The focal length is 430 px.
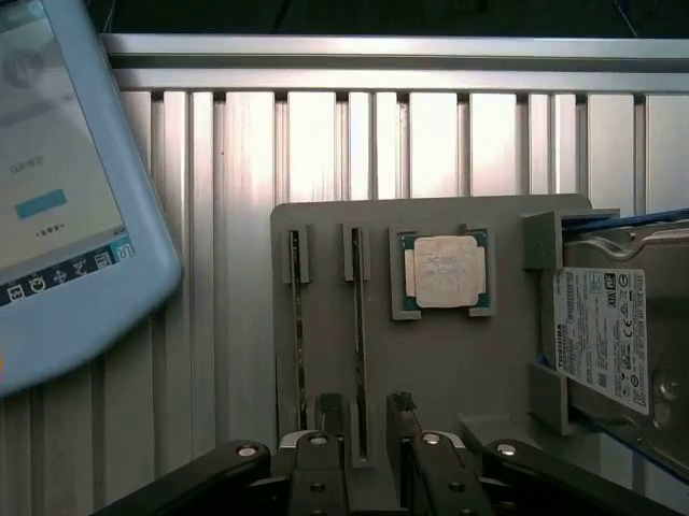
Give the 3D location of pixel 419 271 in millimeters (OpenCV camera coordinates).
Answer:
(46, 5, 256)

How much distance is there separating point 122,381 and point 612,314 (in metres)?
0.282

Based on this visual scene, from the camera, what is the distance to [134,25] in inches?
41.10

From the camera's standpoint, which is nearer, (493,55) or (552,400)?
(552,400)

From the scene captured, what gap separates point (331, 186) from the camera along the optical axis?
274mm

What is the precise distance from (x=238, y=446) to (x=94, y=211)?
19.3 cm

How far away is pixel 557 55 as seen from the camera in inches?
10.98

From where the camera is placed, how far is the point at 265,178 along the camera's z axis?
0.895 feet

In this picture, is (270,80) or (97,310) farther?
(270,80)

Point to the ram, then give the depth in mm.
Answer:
(359, 323), 254 mm

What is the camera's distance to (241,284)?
0.891 feet

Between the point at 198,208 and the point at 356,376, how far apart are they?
148 millimetres

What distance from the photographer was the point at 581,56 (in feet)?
0.916

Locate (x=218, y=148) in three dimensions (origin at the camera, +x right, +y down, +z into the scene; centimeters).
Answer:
(-8.2, -7.5, 27.8)

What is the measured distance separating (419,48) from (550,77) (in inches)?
3.55

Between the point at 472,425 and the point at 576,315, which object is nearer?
the point at 576,315

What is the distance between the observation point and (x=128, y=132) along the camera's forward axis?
9.42 inches

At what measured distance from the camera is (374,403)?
0.872 feet
